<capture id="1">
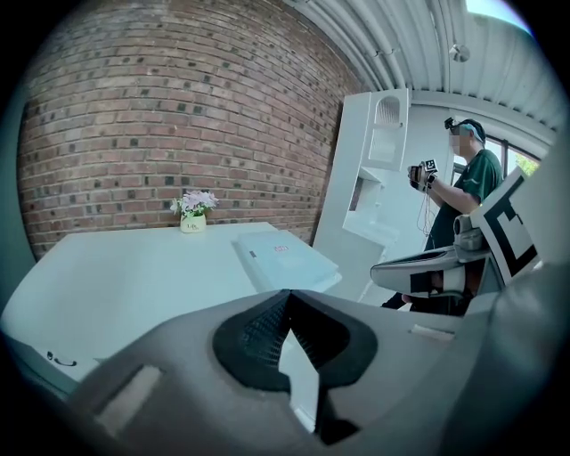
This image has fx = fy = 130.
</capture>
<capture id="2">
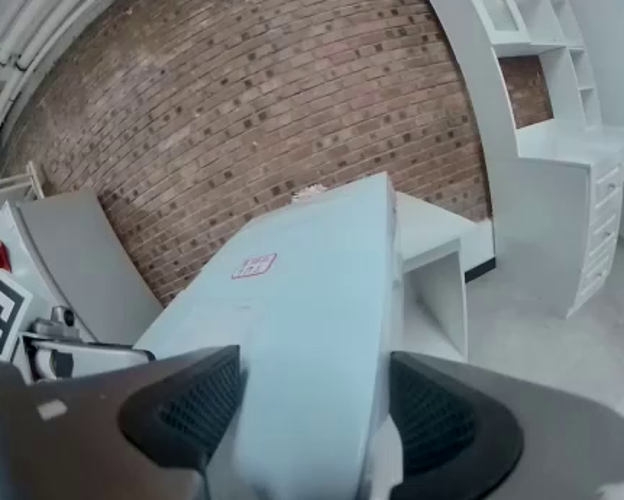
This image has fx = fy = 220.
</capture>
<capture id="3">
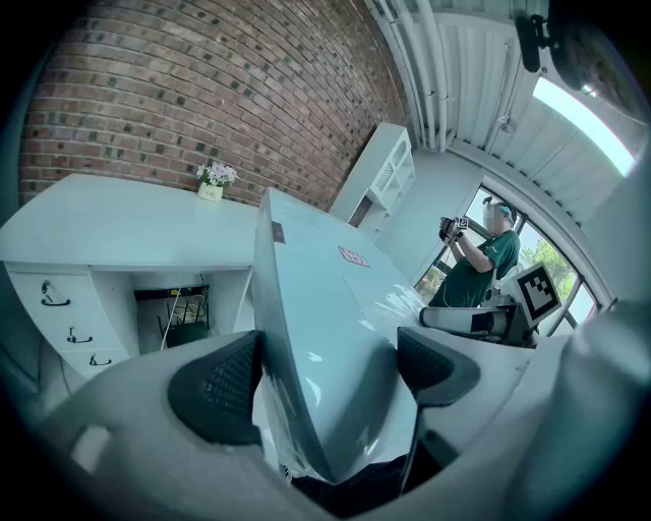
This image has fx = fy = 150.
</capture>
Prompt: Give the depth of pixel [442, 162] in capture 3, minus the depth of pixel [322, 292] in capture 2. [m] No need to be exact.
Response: 1.67 metres

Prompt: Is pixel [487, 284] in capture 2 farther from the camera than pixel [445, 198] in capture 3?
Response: Nope

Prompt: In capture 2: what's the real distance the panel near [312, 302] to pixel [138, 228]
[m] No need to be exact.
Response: 1.42 metres

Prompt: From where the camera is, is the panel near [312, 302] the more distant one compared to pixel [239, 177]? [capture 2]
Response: Nope

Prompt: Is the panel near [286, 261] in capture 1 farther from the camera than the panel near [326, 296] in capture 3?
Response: Yep

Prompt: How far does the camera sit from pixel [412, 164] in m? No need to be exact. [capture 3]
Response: 1.54 metres

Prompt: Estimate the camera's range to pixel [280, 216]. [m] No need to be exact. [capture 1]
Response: 1.00 metres

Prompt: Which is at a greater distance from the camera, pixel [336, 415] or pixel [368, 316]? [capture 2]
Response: Pixel [368, 316]

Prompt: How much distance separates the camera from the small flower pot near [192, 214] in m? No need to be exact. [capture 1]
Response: 0.50 metres

